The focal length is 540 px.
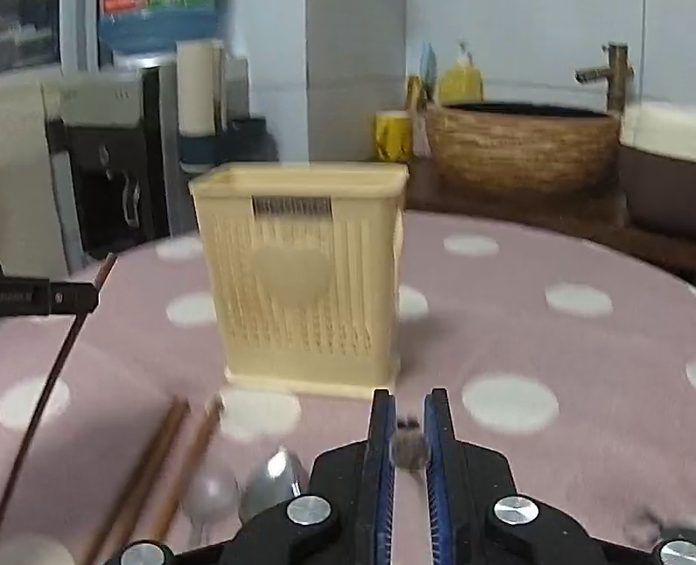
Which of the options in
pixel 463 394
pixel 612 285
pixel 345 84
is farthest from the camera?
pixel 345 84

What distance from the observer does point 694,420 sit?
1.049ft

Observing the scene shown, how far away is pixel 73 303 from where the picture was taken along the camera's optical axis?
0.921ft

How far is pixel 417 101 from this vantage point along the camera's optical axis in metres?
1.232

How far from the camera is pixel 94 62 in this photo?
111.5 cm

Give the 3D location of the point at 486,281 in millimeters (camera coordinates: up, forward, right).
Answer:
(1, 570, 149)

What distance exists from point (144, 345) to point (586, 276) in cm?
47.2

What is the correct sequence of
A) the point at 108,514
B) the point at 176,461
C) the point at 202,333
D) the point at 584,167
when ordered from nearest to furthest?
the point at 108,514, the point at 176,461, the point at 202,333, the point at 584,167

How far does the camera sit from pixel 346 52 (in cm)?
108.8

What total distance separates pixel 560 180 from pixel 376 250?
0.596 meters

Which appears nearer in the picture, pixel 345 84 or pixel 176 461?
pixel 176 461

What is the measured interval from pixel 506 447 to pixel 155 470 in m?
0.225

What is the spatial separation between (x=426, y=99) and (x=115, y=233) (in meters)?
0.787

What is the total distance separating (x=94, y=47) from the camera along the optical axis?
1.100 m

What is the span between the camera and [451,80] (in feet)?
3.837

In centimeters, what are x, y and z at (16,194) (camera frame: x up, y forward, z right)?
(18.3, 100.0, -72.7)

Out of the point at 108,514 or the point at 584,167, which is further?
the point at 584,167

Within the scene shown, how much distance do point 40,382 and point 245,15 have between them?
0.897 m

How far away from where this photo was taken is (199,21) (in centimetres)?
97.2

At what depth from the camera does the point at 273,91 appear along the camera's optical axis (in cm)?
106.0

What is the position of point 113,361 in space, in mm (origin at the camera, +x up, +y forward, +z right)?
(-69, 439, -207)

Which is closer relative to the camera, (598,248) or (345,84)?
(598,248)

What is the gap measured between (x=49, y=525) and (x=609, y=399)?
39.0 cm
